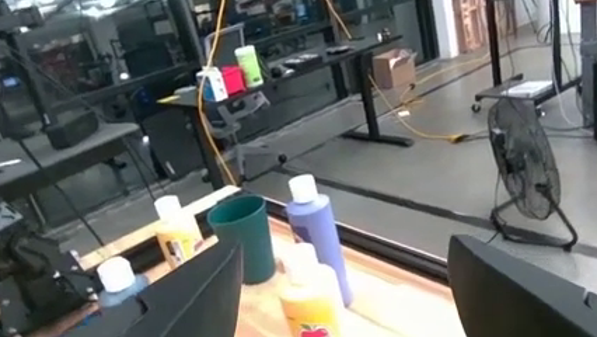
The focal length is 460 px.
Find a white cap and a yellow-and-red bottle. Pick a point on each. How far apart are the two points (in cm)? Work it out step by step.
White cap: pixel (115, 273), depth ≈ 41.9 cm
Yellow-and-red bottle: pixel (309, 298), depth ≈ 35.5 cm
Gap in the image plane ≈ 17.9 cm
Depth gap = 41.9 - 35.5 = 6.4 cm
Straight-line distance = √(gap in the image plane² + depth gap²) = √(17.9² + 6.4²) = 19.0 cm
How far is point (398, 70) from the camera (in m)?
4.91
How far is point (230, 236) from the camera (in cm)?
59.5
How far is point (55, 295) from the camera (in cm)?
66.2
